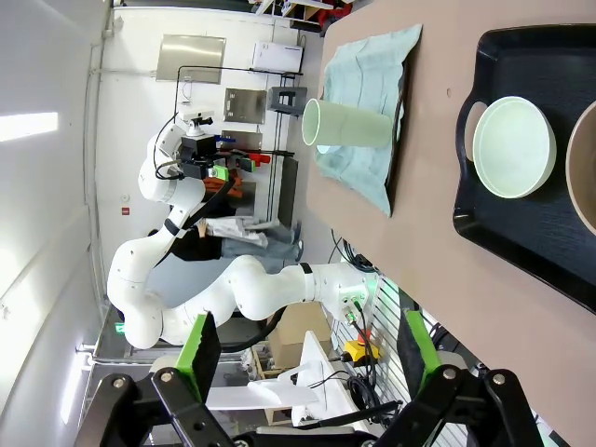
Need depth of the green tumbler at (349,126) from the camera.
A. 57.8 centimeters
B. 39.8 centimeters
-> A
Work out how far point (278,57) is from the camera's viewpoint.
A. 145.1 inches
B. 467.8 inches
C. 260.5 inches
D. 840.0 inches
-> A
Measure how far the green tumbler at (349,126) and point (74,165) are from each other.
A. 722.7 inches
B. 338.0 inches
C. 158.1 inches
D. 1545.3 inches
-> C
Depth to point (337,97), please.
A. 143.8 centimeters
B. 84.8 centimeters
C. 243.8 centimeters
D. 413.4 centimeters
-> B
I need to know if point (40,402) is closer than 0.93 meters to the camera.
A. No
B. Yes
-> A
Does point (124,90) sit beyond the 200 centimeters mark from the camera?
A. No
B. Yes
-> B
